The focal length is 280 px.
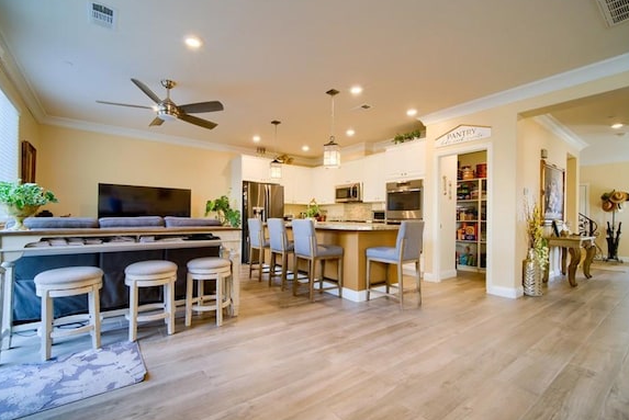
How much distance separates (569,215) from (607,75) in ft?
12.9

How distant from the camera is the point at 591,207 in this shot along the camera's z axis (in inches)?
308

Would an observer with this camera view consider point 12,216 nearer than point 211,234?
Yes

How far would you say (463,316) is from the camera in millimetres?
2992

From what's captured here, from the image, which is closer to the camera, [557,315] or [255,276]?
[557,315]

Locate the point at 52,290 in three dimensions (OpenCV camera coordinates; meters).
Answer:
(-1.85, 0.57, 1.93)

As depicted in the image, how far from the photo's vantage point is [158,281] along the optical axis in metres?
2.33

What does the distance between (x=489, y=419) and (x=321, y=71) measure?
3.23m

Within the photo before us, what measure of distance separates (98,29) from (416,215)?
4.77m

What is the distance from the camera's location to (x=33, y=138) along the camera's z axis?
430 centimetres

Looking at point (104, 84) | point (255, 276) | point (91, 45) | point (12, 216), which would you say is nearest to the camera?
point (12, 216)

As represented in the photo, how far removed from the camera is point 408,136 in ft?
17.5

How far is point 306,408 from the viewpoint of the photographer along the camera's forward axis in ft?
4.95

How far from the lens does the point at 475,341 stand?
238 centimetres

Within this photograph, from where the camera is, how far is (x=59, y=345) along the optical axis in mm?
2186

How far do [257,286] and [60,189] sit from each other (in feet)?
12.7

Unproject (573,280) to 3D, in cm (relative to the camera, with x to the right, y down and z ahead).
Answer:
(398, 109, 448)

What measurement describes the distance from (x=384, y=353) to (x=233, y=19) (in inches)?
114

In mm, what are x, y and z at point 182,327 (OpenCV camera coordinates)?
(-1238, 1105, 2596)

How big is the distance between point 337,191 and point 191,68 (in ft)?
14.7

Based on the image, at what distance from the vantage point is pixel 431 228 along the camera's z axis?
4658 mm

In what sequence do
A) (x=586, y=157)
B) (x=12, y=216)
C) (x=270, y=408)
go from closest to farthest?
(x=270, y=408), (x=12, y=216), (x=586, y=157)
